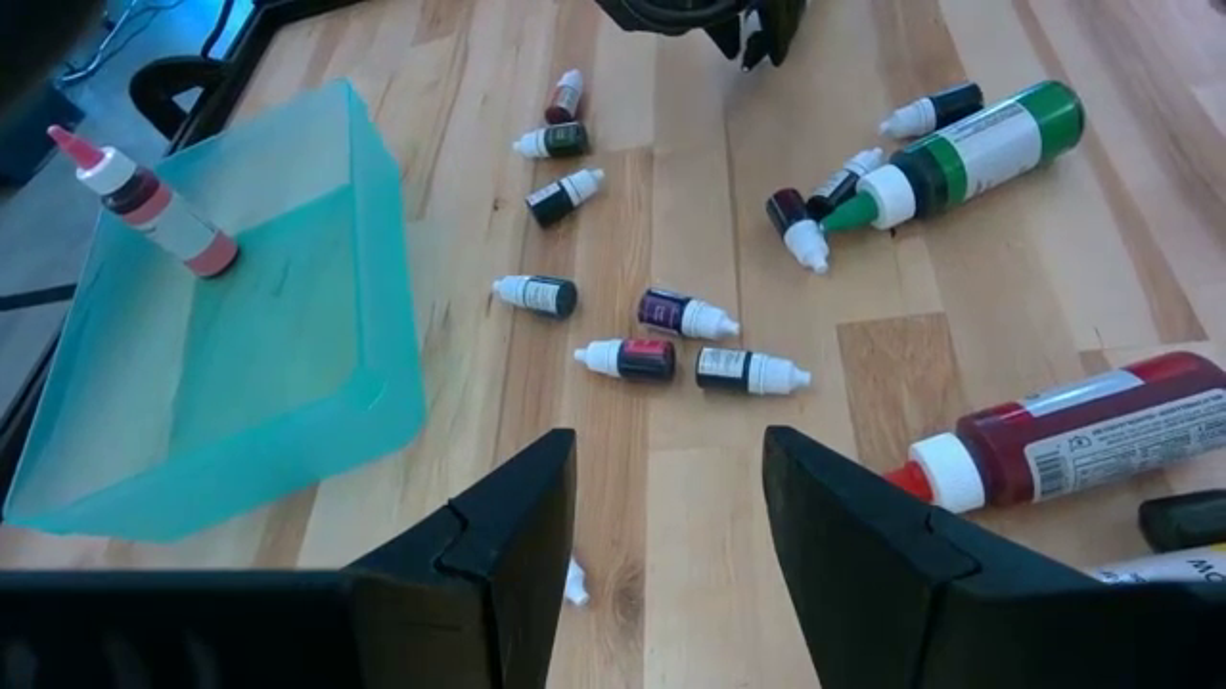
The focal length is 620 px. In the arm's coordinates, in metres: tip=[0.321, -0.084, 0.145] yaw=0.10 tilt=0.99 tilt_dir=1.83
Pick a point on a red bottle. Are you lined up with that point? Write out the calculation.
Red bottle: at (1117, 423)
Where the gripper would land if lowered vertically: (745, 633)
Error right in the picture ≈ 0.131 m
Error up in the picture ≈ 0.049 m
Picture right, in the arm's axes = (cos(yaw), sin(yaw)) = (cos(0.10), sin(0.10)) = (0.995, 0.100)
Picture up, in the arm's axes = (-sin(yaw), cos(yaw)) = (-0.100, 0.995)
Move = error right × picture right + error up × picture up = 0.131 × (0.995, 0.100) + 0.049 × (-0.100, 0.995) = (0.125, 0.062) m
New position = tip + move = (0.321, -0.084) + (0.125, 0.062) = (0.446, -0.022) m
Distance to move = √(0.125² + 0.062²) = 0.140 m
Lined up (within 0.02 m)? 0.140 ≥ 0.02, so no
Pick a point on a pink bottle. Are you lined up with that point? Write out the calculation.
Pink bottle: at (138, 198)
Where the gripper would land if lowered vertically: (745, 633)
Error right in the picture ≈ -0.333 m
Error up in the picture ≈ 0.248 m
Picture right, in the arm's axes = (cos(yaw), sin(yaw)) = (cos(0.10), sin(0.10)) = (0.995, 0.100)
Picture up, in the arm's axes = (-sin(yaw), cos(yaw)) = (-0.100, 0.995)
Move = error right × picture right + error up × picture up = -0.333 × (0.995, 0.100) + 0.248 × (-0.100, 0.995) = (-0.356, 0.213) m
New position = tip + move = (0.321, -0.084) + (-0.356, 0.213) = (-0.035, 0.129) m
Distance to move = √((-0.356)² + 0.213²) = 0.415 m
Lined up (within 0.02 m)? 0.415 ≥ 0.02, so no
